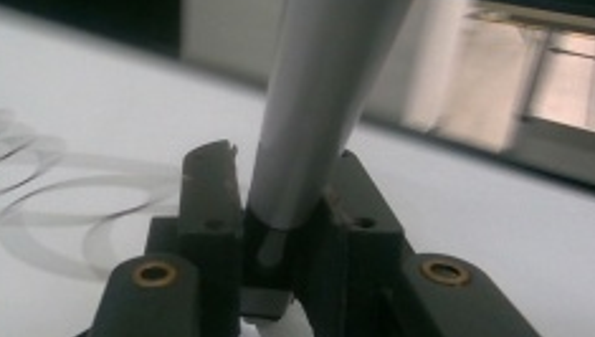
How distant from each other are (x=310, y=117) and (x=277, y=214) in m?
0.02

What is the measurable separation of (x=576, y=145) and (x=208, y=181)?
1.56 metres

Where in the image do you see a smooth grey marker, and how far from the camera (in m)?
(340,16), 0.055 m

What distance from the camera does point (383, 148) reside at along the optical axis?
13.3cm

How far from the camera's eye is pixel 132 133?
0.482ft

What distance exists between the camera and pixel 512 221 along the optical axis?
0.12m

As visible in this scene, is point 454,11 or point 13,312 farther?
point 454,11

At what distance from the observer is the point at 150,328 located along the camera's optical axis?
60 mm

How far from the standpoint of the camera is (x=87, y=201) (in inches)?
5.52

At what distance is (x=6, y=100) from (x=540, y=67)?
149.3cm

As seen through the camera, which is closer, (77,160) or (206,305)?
(206,305)

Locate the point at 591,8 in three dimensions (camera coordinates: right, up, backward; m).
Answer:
(0.423, 0.234, -0.864)

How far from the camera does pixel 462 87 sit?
9.164ft

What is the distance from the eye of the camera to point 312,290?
0.09 m

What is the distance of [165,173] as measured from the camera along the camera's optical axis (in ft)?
0.46

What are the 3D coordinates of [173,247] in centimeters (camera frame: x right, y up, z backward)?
(-1.9, -1.2, -8.1)

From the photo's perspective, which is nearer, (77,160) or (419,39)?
(77,160)

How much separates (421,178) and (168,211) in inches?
2.36
